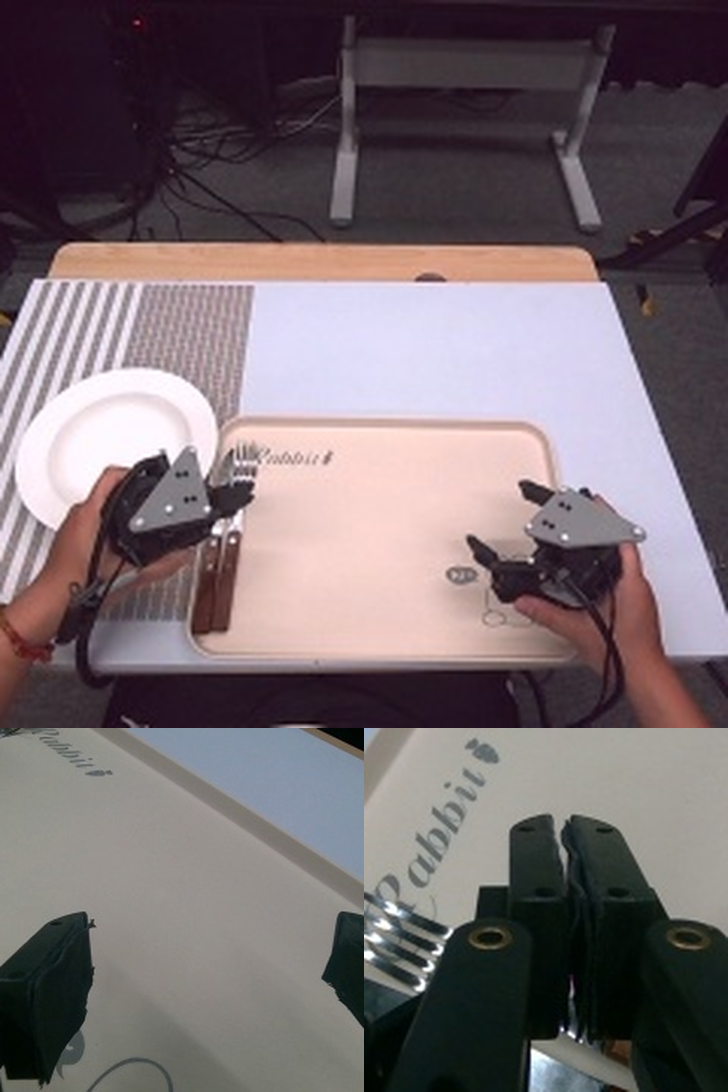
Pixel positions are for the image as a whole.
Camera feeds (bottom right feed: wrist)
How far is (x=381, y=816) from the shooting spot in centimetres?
21.3

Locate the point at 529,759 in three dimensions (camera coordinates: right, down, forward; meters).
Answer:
(-0.007, -0.062, 0.208)

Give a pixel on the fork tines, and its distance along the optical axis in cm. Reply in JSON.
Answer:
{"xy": [379, 935], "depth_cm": 18.6}

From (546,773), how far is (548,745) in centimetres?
1.5

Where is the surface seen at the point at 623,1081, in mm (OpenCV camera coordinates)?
(21, 47, 144)

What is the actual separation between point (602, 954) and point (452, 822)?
13.4 centimetres

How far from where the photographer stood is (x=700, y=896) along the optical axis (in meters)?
0.17

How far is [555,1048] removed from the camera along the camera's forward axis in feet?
0.50

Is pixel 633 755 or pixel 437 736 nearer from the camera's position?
pixel 633 755

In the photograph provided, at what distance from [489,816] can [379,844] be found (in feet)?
0.16

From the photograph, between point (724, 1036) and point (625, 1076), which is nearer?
point (724, 1036)

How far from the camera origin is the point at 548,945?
0.278 feet

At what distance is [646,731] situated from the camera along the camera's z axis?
20.1cm

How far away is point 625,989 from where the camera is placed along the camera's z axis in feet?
0.28

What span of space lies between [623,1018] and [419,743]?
0.604 ft

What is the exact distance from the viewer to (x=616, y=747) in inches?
7.89

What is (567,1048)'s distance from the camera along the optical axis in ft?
0.50

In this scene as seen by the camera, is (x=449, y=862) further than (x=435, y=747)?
No
